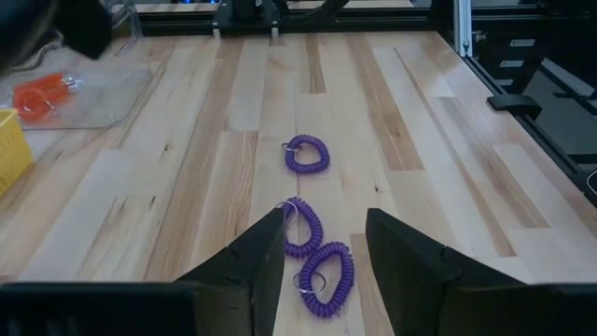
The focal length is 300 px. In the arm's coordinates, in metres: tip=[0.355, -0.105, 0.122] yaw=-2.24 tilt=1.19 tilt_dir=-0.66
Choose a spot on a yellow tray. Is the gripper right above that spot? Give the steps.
Yellow tray: pixel (15, 152)
Where the gripper would land: below the picture
Error right in the picture ≈ -0.299 m
Error up in the picture ≈ 0.167 m
Picture right, in the arm's axes = (cos(yaw), sin(yaw)) = (cos(-2.24), sin(-2.24)) = (-0.620, -0.784)
Picture up, in the arm's axes = (-sin(yaw), cos(yaw)) = (0.784, -0.620)
Move = error right × picture right + error up × picture up = -0.299 × (-0.620, -0.784) + 0.167 × (0.784, -0.620) = (0.316, 0.131) m
Target = tip + move = (0.355, -0.105) + (0.316, 0.131) = (0.671, 0.026) m
Distance to move = √(0.316² + 0.131²) = 0.342 m
Lined up (within 0.02 m)? 0.342 ≥ 0.02, so no
